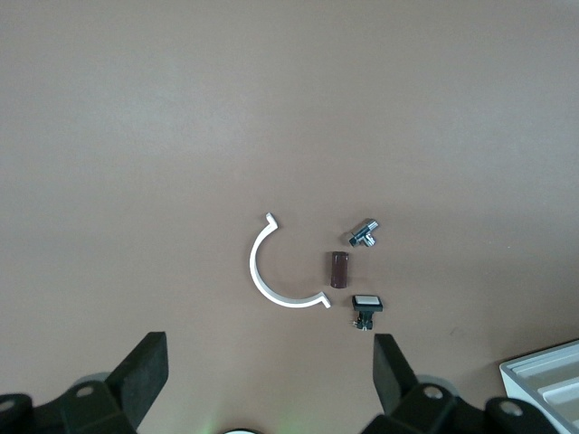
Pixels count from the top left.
Estimate how far the spot at (213, 154) lies from the spot at (556, 263) in the physical scene.
[1] 41.7 cm
[2] 64.9 cm
[3] 26.8 cm
2

please estimate depth for the spot at (556, 263)
[1] 63.4 cm
[2] 107.8 cm
1

Estimate depth: the spot at (521, 117).
[1] 235.6 cm
[2] 117.8 cm
[3] 29.4 cm
[4] 58.9 cm
4

Can you tell how far the spot at (523, 177) is from the camera?
[1] 36.2 cm
[2] 21.6 cm
[3] 12.9 cm
[4] 60.6 cm
4

Would you say the spot at (284, 98) sits under 90 cm away from the camera?
[1] No
[2] Yes
2

